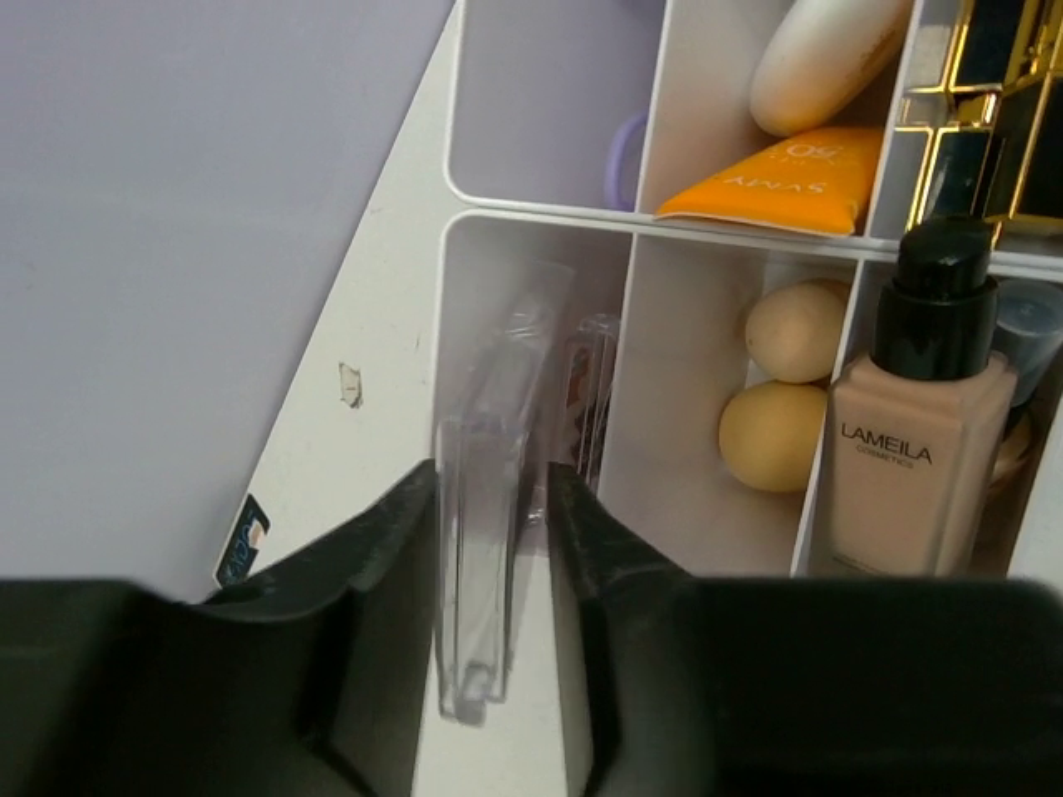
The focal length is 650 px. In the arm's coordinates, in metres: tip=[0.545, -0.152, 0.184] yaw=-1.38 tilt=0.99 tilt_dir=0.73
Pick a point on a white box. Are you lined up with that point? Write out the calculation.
White box: pixel (532, 246)
Where the gripper would land if lowered straight down: (614, 449)
Offset right in the image ≈ -0.022 m
Offset up in the image ≈ 0.059 m
Image right, in the arm's axes = (cos(yaw), sin(yaw)) = (cos(-1.38), sin(-1.38)) = (0.190, -0.982)
Image up, in the arm's axes = (-sin(yaw), cos(yaw)) = (0.982, 0.190)
Move = offset right * image right + offset up * image up = -0.022 * (0.190, -0.982) + 0.059 * (0.982, 0.190) = (0.054, 0.033) m
Target = tip + move = (0.545, -0.152) + (0.054, 0.033) = (0.599, -0.119) m
Distance to move = sqrt(0.054^2 + 0.033^2) = 0.063 m
Lined up (within 0.02 m)? 0.063 >= 0.02, so no
